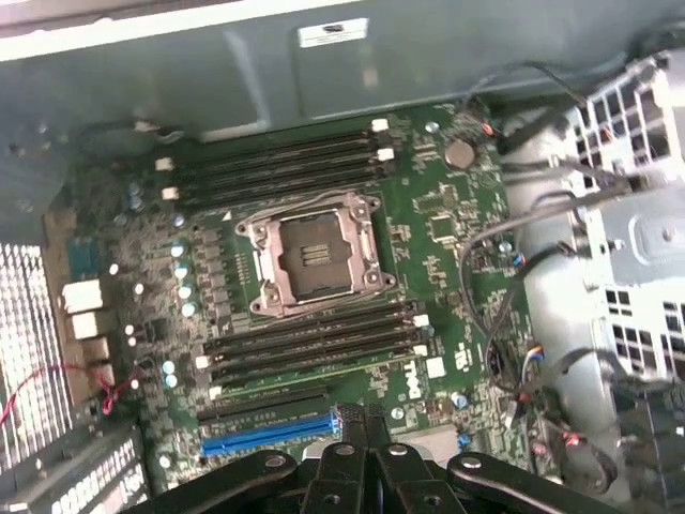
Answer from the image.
Query: For this image, determine the depth of the point at (x=660, y=418).
Result: about 23.1 cm
Query: For this image, determine the depth of the point at (x=573, y=381).
Result: about 31.9 cm
Query: For this image, determine the depth of the point at (x=533, y=79).
Result: about 29.3 cm
Query: For this image, determine the depth of the point at (x=652, y=328).
Result: about 27.6 cm
Query: For this image, determine the depth of the point at (x=552, y=115).
Result: about 32.0 cm
Query: For this image, determine the depth of the point at (x=154, y=459).
Result: about 29.1 cm
